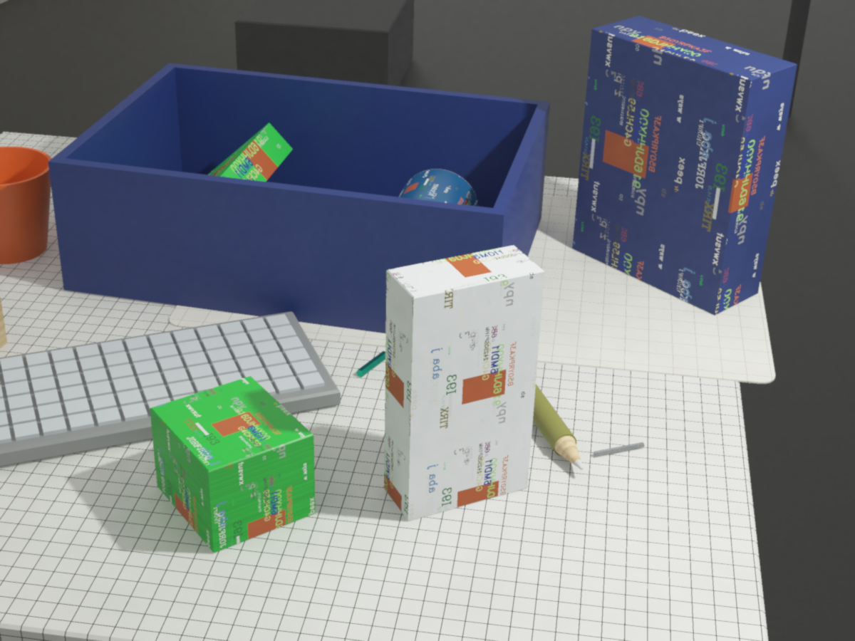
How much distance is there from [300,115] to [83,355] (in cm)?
38.3

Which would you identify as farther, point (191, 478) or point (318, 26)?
point (318, 26)

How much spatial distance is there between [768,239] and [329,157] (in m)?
1.94

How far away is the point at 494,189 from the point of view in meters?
1.29

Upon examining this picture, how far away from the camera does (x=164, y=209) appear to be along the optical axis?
1088 millimetres

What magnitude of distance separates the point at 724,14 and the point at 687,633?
4.09 metres

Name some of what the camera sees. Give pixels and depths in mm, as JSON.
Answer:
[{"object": "box", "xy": [234, 462], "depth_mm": 829}]

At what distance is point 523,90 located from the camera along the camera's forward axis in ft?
12.72

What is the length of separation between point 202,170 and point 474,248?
1.368ft

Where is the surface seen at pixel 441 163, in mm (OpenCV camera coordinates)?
(13, -153, 1289)

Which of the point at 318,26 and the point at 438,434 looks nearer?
the point at 438,434

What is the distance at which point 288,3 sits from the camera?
3.80 meters

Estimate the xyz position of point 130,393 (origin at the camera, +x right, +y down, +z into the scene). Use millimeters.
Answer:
(-219, 54, 979)

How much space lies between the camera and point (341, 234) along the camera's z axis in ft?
3.49

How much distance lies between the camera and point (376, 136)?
1.29 metres

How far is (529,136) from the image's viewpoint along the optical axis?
3.831 ft

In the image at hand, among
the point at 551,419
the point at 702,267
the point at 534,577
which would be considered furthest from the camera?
the point at 702,267

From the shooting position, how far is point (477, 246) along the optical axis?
104.2cm
